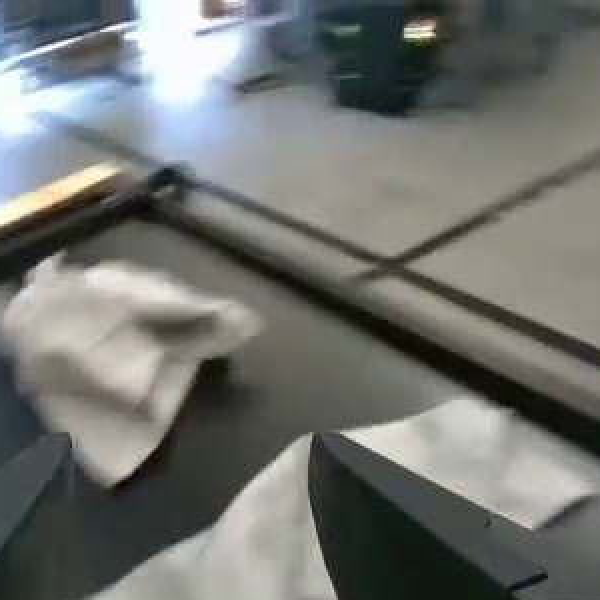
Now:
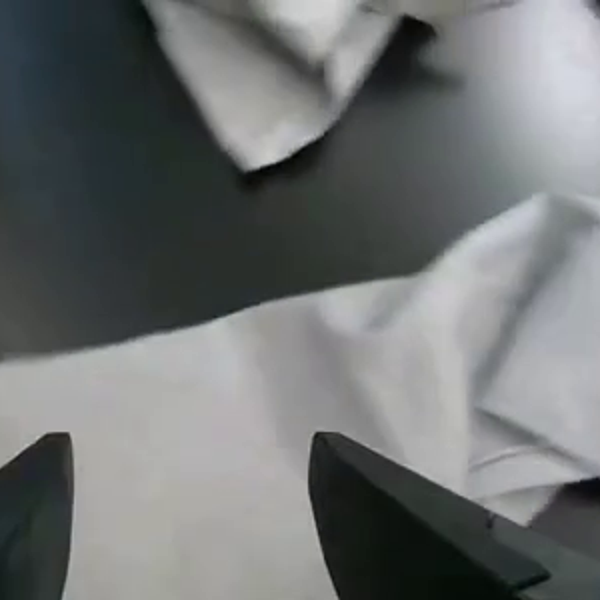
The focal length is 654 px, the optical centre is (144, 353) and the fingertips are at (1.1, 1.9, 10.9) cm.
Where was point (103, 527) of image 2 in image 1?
out of view
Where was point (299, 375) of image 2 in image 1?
out of view
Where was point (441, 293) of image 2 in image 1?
[237, 521]
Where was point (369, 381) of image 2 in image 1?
[203, 596]
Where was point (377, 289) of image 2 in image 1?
[206, 533]
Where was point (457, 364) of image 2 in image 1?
[265, 568]
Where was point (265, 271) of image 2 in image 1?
[133, 546]
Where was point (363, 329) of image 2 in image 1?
[194, 560]
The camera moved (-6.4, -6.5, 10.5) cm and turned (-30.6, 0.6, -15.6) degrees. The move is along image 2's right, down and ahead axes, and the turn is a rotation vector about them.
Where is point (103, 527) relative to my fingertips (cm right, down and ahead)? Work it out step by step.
Same point in image 1: out of view, so can't triangulate
Depth ~ 21.6 cm
Right of the camera = (x - centre x) * depth / focal length = (103 - 144) * 21.6 / 654 = -1.4 cm
Down from the camera = (y - centre y) * depth / focal length = (527 - 353) * 21.6 / 654 = 5.7 cm
Offset = (right, down, depth) - fingertips = (-1.4, 5.7, 21.6) - (1.1, 1.9, 10.9) = (-2.5, 3.8, 10.7) cm
Would closing now pinch that exact spot? no
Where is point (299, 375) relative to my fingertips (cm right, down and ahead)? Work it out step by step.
Same point in image 1: out of view, so can't triangulate
Depth ~ 24.5 cm
Right of the camera = (x - centre x) * depth / focal length = (299 - 144) * 24.5 / 654 = 5.8 cm
Down from the camera = (y - centre y) * depth / focal length = (375 - 353) * 24.5 / 654 = 0.8 cm
Offset = (right, down, depth) - fingertips = (5.8, 0.8, 24.5) - (1.1, 1.9, 10.9) = (4.7, -1.1, 13.6) cm
Would closing now pinch that exact spot? no
